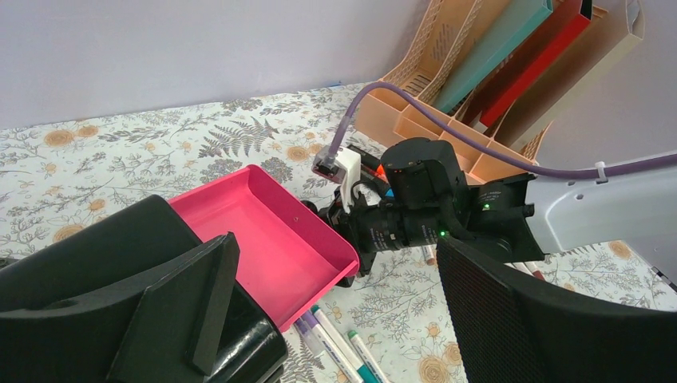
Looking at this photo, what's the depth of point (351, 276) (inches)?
17 inches
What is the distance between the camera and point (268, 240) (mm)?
392 millimeters
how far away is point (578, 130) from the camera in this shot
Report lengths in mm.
731 millimeters
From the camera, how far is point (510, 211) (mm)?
308 millimeters
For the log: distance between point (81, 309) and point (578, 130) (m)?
0.89 meters
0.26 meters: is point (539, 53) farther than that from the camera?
yes
